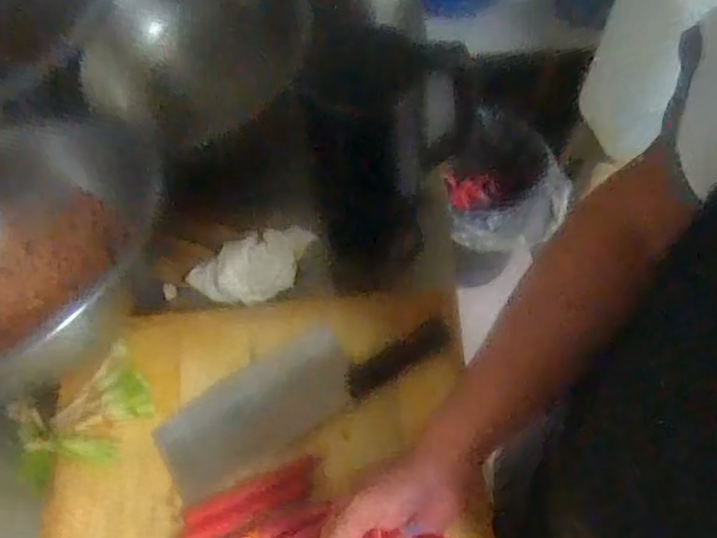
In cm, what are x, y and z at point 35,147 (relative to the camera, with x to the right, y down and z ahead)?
(-42.5, -16.0, 87.7)

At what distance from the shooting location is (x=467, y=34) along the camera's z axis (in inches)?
62.01

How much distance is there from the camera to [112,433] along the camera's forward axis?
692mm

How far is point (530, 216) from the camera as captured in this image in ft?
4.604

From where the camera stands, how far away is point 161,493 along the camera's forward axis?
0.655 meters

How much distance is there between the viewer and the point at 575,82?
1714 mm

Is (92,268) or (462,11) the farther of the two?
(462,11)

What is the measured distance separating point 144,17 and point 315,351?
1.942ft

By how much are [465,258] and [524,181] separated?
1.324 ft

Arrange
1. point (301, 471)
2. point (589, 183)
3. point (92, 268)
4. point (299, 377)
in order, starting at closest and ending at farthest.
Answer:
point (301, 471), point (299, 377), point (92, 268), point (589, 183)

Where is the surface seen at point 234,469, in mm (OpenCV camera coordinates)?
(-127, 206, 674)

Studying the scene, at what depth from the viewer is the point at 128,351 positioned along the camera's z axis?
0.744m

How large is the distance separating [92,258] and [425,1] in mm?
987

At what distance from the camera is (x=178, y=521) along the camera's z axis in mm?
638

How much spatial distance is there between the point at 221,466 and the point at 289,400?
0.096 meters

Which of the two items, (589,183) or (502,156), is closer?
(589,183)

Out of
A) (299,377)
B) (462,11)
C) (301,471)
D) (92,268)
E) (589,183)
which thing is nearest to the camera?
(301,471)

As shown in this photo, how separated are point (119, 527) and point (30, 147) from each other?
1.678ft

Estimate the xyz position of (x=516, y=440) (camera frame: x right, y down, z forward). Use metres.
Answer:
(0.118, 0.128, 0.480)

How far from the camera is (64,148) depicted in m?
0.888

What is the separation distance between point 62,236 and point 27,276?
0.219ft

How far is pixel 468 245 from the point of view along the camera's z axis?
4.563 feet
